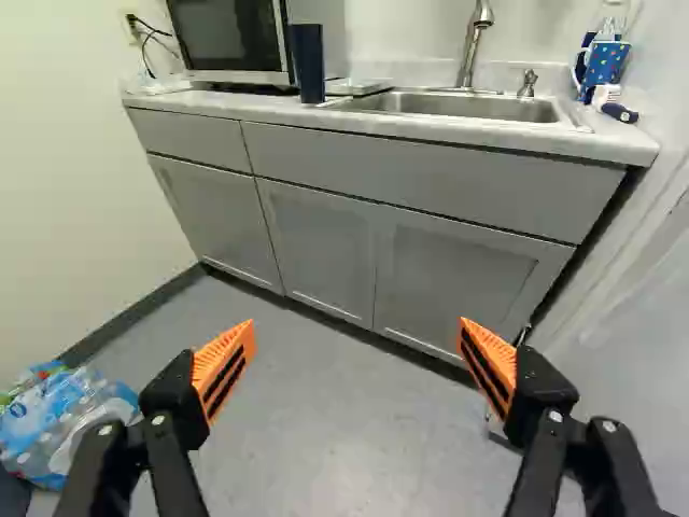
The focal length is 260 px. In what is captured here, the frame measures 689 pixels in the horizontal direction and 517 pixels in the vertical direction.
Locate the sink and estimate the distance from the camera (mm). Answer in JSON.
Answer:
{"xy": [463, 106], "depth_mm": 793}

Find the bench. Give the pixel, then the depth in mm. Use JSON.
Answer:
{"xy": [431, 129], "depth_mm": 499}

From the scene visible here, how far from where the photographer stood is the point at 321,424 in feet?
2.571

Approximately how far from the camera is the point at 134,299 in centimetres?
109.1

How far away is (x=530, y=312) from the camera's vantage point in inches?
23.96

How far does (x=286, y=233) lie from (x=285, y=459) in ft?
2.200

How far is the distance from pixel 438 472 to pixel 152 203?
138.7 cm

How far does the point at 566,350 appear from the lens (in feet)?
1.611

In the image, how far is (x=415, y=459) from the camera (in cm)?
71.5

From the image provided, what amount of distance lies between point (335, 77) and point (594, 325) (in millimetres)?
1119

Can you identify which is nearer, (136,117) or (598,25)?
(598,25)

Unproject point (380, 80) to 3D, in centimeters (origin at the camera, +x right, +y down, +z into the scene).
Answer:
(9.6, -72.1, 95.5)

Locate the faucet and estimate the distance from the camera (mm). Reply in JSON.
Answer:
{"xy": [473, 44], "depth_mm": 711}

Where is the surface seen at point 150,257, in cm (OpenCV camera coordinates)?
(-88.8, -6.1, 110.0)

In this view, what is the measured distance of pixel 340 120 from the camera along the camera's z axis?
0.571 m

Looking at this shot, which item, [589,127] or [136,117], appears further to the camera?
[136,117]

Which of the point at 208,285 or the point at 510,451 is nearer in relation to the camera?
the point at 510,451

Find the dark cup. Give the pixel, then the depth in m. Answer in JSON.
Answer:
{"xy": [309, 64], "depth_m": 0.612}

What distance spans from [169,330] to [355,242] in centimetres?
88.9

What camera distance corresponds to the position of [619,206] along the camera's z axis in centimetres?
43.7

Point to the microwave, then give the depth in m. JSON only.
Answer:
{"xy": [228, 37], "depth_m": 0.746}

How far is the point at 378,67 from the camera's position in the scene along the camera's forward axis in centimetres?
95.1
